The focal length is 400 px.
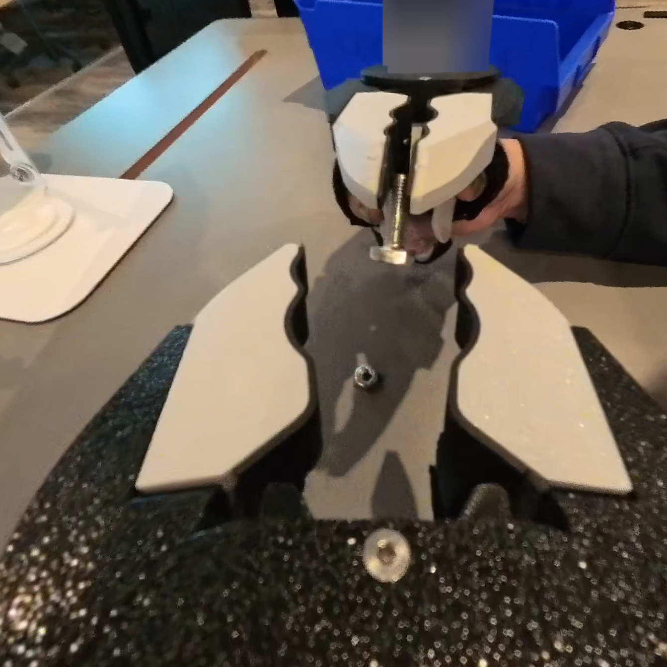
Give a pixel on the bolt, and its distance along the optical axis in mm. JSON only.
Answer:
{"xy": [394, 212], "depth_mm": 126}

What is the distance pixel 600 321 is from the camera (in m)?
0.235

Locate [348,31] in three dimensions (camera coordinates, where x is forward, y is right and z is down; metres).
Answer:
(0.377, 0.017, -0.318)

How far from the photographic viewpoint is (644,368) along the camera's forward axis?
0.705 ft

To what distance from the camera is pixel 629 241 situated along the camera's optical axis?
23.5cm

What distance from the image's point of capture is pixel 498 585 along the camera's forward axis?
0.050 meters

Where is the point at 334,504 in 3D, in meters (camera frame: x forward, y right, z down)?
(0.214, 0.003, 0.082)

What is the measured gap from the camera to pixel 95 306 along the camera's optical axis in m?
0.324

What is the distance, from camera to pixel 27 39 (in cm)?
260.4

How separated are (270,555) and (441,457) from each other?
0.175 metres

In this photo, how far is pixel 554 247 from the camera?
0.847 ft

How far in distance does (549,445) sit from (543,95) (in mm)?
374

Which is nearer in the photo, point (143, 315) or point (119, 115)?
point (143, 315)

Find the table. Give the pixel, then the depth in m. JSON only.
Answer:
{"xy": [214, 161], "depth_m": 0.417}

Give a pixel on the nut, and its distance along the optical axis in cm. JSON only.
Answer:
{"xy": [366, 377], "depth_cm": 24.7}

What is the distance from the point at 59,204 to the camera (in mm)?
398

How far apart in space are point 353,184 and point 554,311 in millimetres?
74

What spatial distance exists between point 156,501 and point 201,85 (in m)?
0.622
